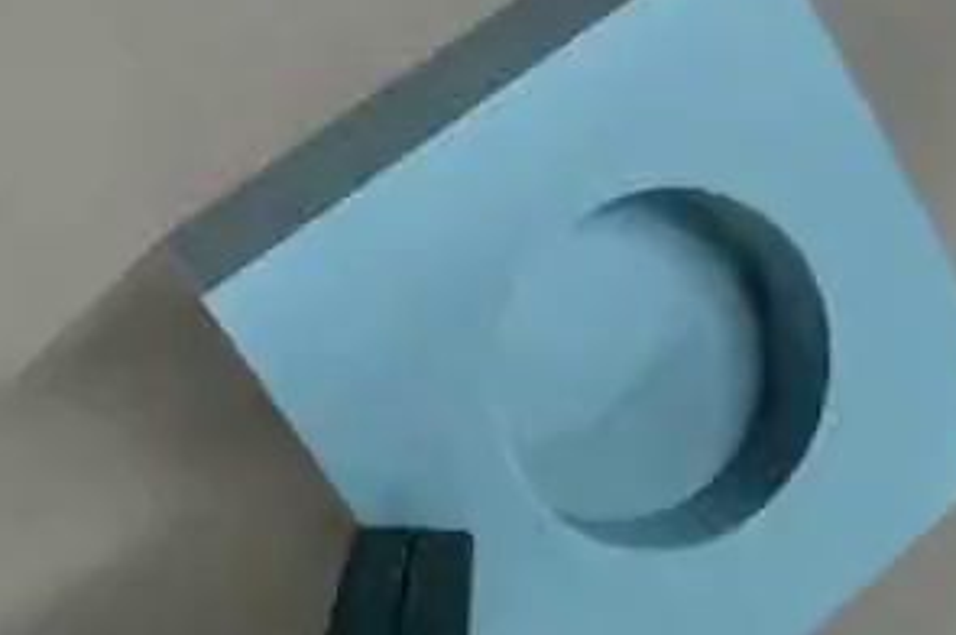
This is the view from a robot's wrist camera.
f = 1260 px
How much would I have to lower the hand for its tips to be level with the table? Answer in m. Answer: 0.087 m
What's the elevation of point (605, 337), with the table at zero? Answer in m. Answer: 0.067 m
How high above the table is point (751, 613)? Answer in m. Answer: 0.081 m
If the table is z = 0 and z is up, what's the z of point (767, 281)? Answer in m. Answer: 0.069 m
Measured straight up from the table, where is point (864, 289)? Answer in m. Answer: 0.079 m
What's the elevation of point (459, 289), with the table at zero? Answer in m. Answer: 0.079 m
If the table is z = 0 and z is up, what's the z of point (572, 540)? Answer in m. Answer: 0.080 m
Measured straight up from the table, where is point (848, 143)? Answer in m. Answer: 0.078 m
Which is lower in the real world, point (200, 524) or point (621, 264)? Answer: point (200, 524)
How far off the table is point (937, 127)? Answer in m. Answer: 0.000 m
